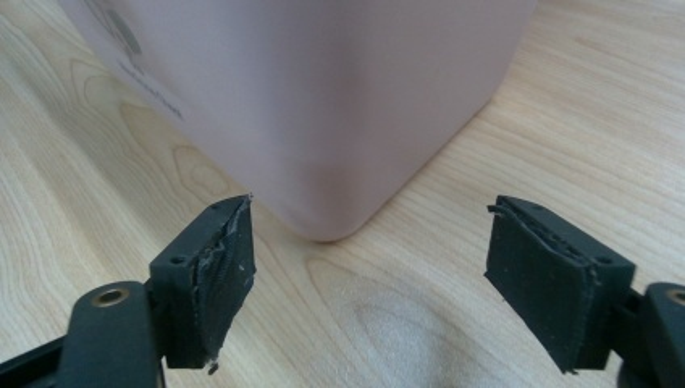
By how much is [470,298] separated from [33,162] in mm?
226

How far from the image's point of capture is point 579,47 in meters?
0.22

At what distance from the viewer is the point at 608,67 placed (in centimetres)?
20.6

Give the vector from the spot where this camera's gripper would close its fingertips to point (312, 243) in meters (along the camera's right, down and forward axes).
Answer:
(-0.021, 0.015, 0.037)

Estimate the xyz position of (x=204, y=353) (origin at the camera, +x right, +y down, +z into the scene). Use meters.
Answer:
(-0.026, 0.030, 0.067)

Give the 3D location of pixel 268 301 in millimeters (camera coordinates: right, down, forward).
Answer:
(-28, 42, 136)

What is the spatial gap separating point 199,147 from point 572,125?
7.55 inches

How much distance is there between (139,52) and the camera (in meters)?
0.13

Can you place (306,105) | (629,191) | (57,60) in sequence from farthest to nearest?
(57,60) > (629,191) > (306,105)

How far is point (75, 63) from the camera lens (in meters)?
0.24

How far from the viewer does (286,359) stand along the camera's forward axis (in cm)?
12.3

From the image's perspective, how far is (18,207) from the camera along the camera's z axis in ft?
0.55

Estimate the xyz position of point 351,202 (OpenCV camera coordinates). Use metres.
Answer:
(0.003, 0.003, 0.126)

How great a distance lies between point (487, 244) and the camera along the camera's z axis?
145 millimetres

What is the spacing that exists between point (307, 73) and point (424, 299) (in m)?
0.09

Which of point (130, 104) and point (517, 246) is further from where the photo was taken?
point (130, 104)

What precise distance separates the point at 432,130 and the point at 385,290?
6.7cm

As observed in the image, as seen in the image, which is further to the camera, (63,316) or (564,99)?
(564,99)

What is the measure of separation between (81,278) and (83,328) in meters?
0.11

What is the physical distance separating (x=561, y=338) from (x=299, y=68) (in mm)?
80

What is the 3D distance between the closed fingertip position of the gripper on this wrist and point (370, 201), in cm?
2.5

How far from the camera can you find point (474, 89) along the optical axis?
15.5 cm

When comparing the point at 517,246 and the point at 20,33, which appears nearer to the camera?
the point at 517,246

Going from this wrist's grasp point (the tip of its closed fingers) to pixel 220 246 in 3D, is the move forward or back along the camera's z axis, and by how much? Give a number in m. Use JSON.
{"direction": "back", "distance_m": 0.038}

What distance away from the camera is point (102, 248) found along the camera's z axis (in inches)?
6.02

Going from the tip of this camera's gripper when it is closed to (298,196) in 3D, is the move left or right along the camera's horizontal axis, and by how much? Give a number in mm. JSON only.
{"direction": "left", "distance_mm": 24}

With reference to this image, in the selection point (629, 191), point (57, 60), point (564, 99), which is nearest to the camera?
point (629, 191)
